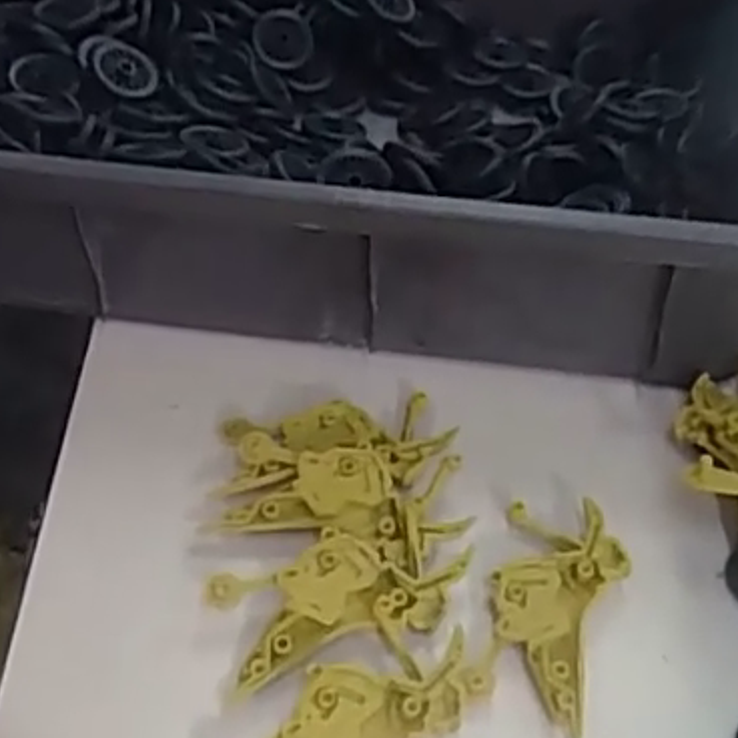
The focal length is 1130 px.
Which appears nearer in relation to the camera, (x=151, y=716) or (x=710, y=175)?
(x=151, y=716)

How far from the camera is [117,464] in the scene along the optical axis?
482 millimetres

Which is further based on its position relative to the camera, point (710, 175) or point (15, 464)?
point (15, 464)

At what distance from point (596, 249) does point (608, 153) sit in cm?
15.3

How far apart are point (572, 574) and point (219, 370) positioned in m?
0.187

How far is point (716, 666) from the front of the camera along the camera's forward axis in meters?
0.418

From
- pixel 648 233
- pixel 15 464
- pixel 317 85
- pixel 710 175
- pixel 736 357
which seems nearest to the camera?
pixel 648 233

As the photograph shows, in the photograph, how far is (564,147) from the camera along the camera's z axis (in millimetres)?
592

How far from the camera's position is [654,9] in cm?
71.7

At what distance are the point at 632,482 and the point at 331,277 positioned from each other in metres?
0.160

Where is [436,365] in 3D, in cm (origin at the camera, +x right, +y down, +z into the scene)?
(3.2, -0.2, 53.2)

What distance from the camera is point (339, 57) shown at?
67.5 centimetres

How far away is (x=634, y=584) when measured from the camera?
0.442 meters

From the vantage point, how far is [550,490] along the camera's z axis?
474mm

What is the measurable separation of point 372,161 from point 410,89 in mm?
159

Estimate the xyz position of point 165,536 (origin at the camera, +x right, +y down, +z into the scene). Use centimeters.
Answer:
(-8.1, 6.7, 45.4)

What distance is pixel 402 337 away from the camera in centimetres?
52.1

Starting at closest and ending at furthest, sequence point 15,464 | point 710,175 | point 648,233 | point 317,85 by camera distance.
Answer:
point 648,233, point 710,175, point 317,85, point 15,464

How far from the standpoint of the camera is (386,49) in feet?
2.219

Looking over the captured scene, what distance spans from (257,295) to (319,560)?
0.140 m

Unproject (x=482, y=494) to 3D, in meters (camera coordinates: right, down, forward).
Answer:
(0.048, 0.053, 0.477)

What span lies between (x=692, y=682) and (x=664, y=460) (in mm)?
115
